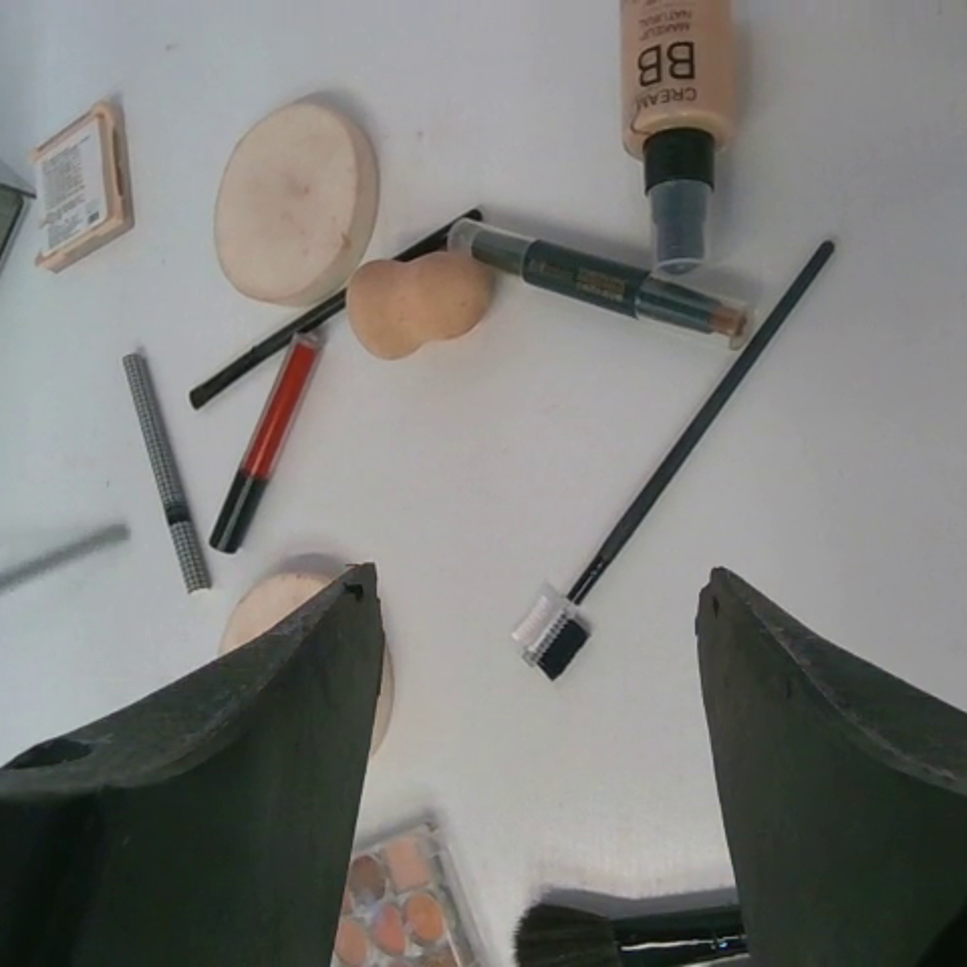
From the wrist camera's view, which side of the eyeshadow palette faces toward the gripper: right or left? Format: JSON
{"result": "right"}
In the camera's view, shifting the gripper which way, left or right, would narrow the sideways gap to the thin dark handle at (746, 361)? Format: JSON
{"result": "right"}
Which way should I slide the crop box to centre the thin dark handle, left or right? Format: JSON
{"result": "right"}
